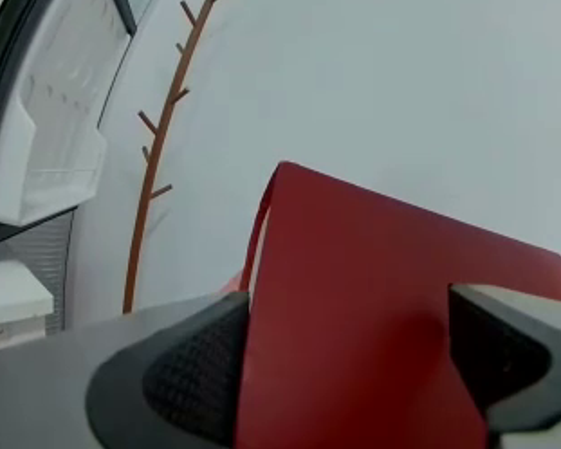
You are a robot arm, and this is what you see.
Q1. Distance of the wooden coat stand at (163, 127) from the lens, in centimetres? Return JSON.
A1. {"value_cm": 83.9}

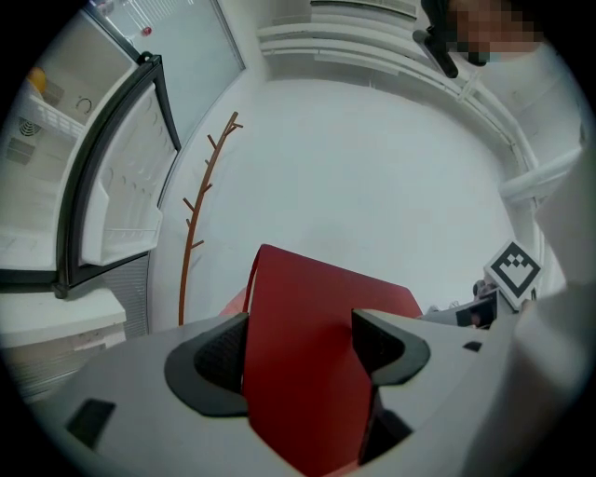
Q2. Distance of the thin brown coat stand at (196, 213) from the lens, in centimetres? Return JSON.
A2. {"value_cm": 66.9}

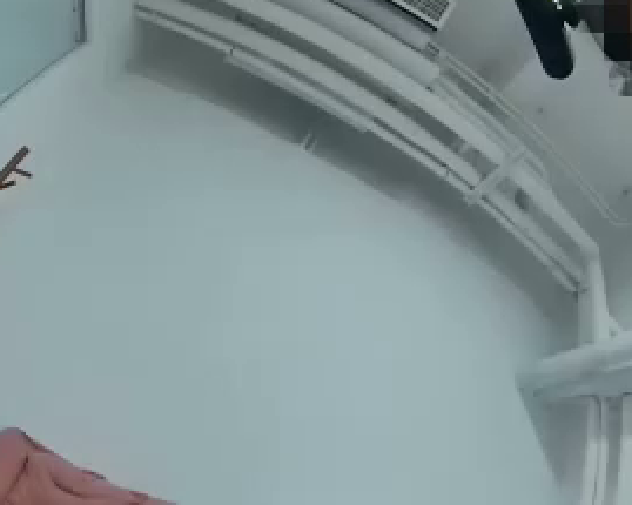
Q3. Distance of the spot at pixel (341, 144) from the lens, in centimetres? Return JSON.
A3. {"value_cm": 209.1}

